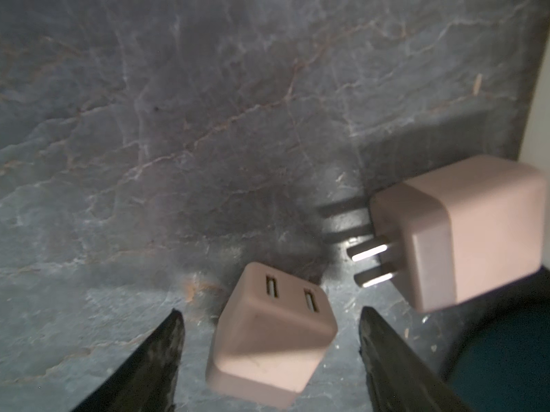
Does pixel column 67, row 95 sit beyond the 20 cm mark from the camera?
No
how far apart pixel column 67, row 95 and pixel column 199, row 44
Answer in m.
0.048 m
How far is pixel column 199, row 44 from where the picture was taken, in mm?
Maybe 72 mm.
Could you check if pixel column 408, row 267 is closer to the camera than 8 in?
Yes
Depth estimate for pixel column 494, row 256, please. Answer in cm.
Maybe 7.8 cm.
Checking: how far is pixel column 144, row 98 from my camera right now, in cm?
It's roughly 7.6 cm from the lens.
